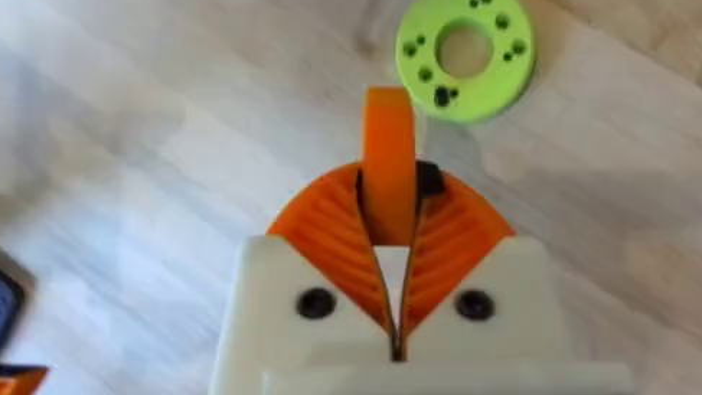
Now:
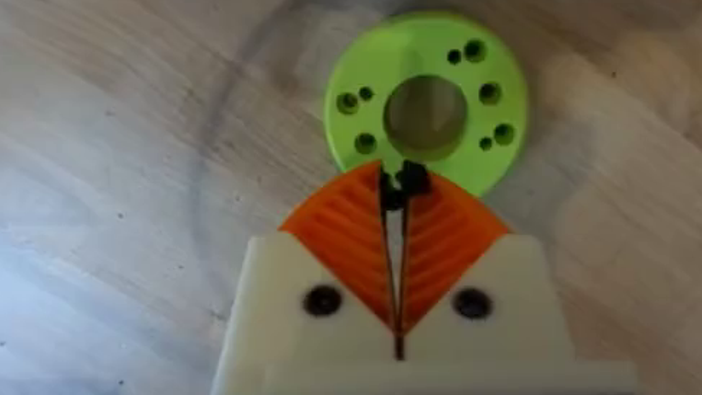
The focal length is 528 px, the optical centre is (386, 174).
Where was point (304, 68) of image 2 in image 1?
[378, 37]
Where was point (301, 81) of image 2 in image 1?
[376, 45]
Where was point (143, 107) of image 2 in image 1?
[275, 71]
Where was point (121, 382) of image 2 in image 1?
hidden
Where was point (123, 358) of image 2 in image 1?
hidden
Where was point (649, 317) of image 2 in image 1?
[656, 209]
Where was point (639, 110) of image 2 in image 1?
[614, 44]
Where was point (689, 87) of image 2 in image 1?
[648, 25]
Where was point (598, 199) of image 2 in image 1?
[595, 113]
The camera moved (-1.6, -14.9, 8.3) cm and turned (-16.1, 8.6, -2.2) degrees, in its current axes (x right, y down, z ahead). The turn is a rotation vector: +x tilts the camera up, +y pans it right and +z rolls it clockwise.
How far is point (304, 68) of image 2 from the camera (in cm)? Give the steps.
Same point in image 1: (378, 37)
Lens distortion: small
Without the rotation = (378, 37) rotated by (16.1, -8.6, 2.2) degrees = (300, -144)
Disparity in y = -144 - 68 = -212 px
Pixels from centre = -144 - 174 = -318 px
Depth = (focal length * move down - pixels from centre * move ahead) / disparity = (528 * (-14.9) - (-318) * 8.3) / (-212) = (-7867.2 - (-2639.4)) / (-212) = -5227.8 / (-212) = 24.7 cm
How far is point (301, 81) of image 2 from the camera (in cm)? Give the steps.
Same point in image 1: (376, 45)
Lens distortion: small
Without the rotation = (376, 45) rotated by (16.1, -8.6, 2.2) degrees = (298, -134)
Disparity in y = -134 - 81 = -215 px
Pixels from centre = -134 - 174 = -308 px
Depth = (focal length * move down - pixels from centre * move ahead) / disparity = (528 * (-14.9) - (-308) * 8.3) / (-215) = (-7867.2 - (-2556.4)) / (-215) = -5310.8 / (-215) = 24.7 cm
